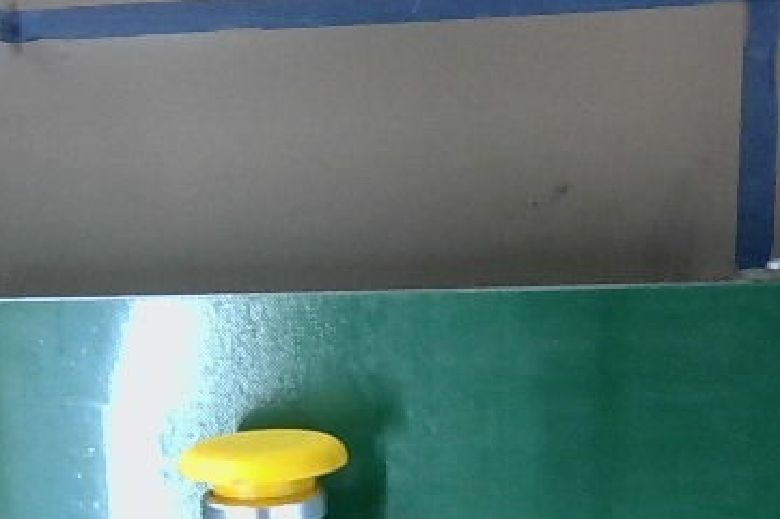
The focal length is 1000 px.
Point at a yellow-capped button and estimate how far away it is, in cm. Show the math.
Position in the image: (263, 466)
Endpoints: (179, 466), (341, 466)
Span in pixels = 341 - 179 = 162 px
Physical span ≈ 3.8 cm
Depth = focal length * physical span / span in pixels = 1000 * 3.8 / 162 = 23.5 cm
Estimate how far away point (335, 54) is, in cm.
31.2
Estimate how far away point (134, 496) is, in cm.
26.1
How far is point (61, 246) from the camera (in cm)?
33.4
